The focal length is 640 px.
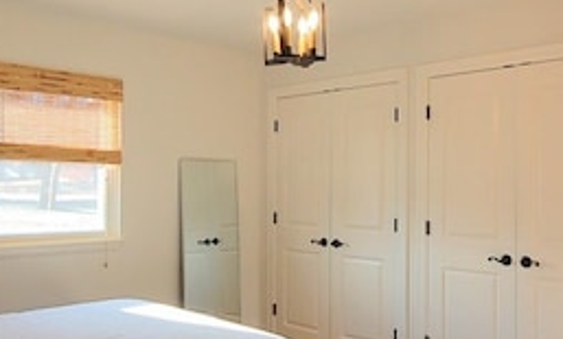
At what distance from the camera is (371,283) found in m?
4.28

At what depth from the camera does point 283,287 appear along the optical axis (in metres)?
4.85

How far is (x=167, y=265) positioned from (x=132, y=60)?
1.41m

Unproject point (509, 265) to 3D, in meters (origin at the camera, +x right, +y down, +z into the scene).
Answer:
(1.30, 0.56, 3.56)

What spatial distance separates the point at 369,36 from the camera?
171 inches

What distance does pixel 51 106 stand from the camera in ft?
13.0

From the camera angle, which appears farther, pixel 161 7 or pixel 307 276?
pixel 307 276

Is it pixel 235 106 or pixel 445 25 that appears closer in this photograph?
pixel 445 25

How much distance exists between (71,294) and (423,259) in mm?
2224

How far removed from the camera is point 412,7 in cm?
381

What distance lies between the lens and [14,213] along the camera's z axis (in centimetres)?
381

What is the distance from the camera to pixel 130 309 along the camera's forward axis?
10.6 ft

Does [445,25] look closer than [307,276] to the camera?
Yes

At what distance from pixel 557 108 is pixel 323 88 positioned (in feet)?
5.56

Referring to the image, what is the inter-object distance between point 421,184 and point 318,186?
88cm

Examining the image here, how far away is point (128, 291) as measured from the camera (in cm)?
423

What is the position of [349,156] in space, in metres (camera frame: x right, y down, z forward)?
(0.48, -0.08, 4.42)

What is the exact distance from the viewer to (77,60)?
405 centimetres

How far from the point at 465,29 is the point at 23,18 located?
2598 mm

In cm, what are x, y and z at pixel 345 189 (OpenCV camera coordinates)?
(45, 15, 444)

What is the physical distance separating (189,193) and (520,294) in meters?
2.30
